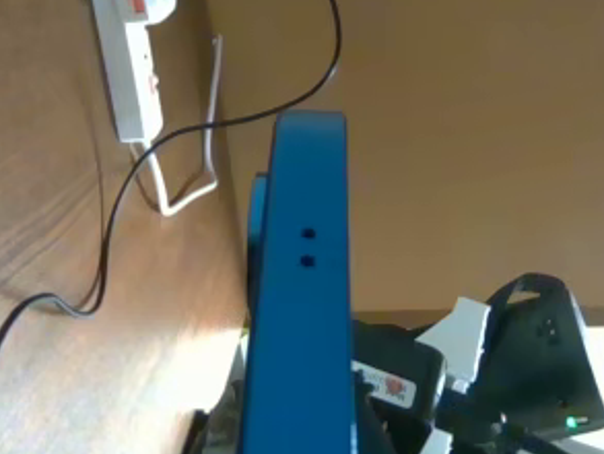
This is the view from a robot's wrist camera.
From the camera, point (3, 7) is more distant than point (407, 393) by 21.2 centimetres.
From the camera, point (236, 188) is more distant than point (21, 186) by 59.6 centimetres.
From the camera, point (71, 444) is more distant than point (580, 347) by 20.1 centimetres.
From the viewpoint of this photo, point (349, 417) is 7.8 centimetres away.
